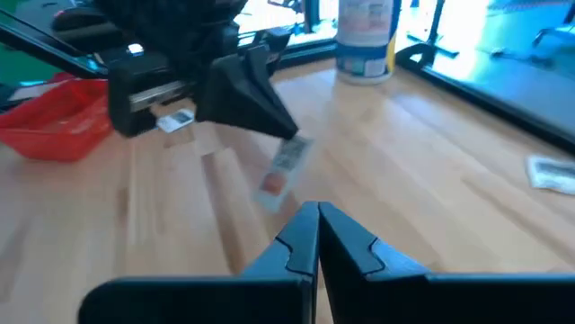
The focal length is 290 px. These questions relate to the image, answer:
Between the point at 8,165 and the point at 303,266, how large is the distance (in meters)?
0.521

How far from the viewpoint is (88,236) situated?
0.970ft

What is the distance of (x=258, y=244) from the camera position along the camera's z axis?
277mm

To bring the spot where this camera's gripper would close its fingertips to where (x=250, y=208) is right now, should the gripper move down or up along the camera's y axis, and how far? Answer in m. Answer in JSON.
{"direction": "down", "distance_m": 0.030}

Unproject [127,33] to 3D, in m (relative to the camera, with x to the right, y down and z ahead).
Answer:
(-0.137, -0.106, 0.237)

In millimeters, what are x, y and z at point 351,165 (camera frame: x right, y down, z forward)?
(72, 3, 359)

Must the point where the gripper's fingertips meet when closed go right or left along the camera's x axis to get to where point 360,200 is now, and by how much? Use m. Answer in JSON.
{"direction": "right", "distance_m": 0.062}

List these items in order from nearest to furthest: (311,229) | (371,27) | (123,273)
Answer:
1. (311,229)
2. (123,273)
3. (371,27)

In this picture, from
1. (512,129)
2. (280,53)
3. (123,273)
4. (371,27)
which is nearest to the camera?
(123,273)

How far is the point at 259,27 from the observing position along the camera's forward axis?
0.297 meters

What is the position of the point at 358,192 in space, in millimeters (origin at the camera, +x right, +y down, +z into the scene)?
(72, 32, 323)

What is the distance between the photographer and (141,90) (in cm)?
17.9

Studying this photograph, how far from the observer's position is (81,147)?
396 millimetres

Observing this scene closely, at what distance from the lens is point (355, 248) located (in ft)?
0.226

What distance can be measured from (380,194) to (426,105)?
22.0cm

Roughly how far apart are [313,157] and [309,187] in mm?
55

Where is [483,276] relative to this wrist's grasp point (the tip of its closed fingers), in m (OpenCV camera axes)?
(0.013, -0.005, -0.074)

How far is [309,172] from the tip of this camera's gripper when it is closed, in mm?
244

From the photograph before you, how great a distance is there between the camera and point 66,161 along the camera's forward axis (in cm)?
39.8

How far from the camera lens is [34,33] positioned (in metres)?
0.454

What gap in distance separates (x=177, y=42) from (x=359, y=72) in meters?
0.360

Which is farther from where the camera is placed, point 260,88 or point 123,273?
point 123,273

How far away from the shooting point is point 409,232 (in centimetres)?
27.7

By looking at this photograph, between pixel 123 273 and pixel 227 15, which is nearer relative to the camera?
pixel 227 15

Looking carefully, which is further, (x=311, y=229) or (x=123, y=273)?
(x=123, y=273)

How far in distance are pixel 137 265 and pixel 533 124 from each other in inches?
19.50

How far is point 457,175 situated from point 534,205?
0.075m
